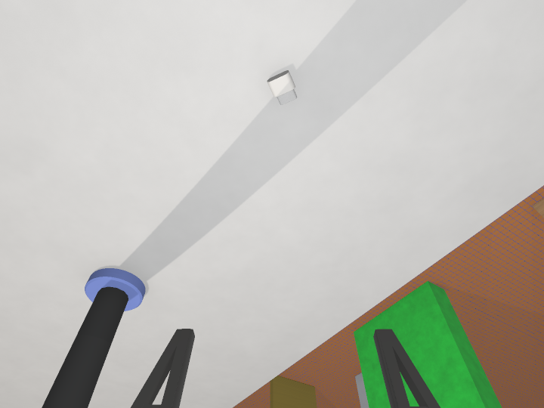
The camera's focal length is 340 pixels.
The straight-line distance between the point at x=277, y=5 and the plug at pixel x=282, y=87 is 7 cm.
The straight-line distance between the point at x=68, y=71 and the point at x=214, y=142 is 16 cm.
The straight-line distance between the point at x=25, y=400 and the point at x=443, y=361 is 157 cm.
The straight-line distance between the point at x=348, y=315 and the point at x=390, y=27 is 47 cm.
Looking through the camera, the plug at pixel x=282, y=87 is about 34 cm away.
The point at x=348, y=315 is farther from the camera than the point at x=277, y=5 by 30 cm.
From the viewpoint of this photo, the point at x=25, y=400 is 84 cm away.
